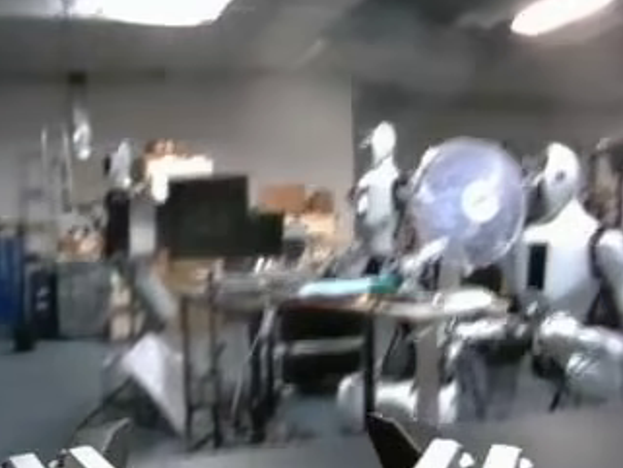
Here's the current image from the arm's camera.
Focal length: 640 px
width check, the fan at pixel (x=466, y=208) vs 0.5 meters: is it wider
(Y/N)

N

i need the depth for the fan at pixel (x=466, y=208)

1.74 meters

